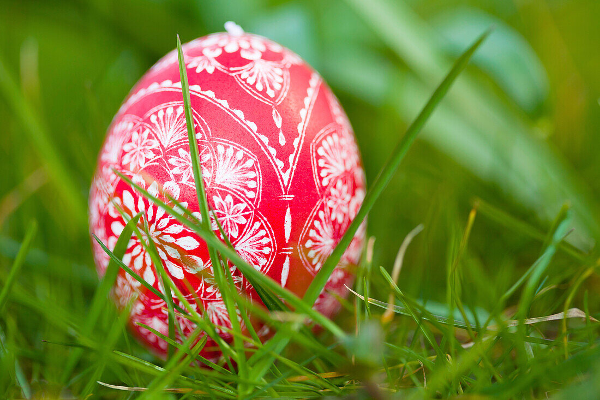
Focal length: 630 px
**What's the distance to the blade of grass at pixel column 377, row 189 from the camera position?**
About 9.5 centimetres from the camera.

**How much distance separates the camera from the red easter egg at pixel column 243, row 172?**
Looks like 10.2 centimetres.

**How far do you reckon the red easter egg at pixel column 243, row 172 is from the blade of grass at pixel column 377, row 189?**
Close to 2.2 centimetres.

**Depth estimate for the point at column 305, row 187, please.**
10.6 centimetres or so.

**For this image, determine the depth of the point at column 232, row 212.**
10.2 centimetres, roughly.

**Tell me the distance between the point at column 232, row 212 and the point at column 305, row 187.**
Approximately 1.3 centimetres.

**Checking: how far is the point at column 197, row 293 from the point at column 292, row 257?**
roughly 1.7 centimetres

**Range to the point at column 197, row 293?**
I'd say 10.3 centimetres.

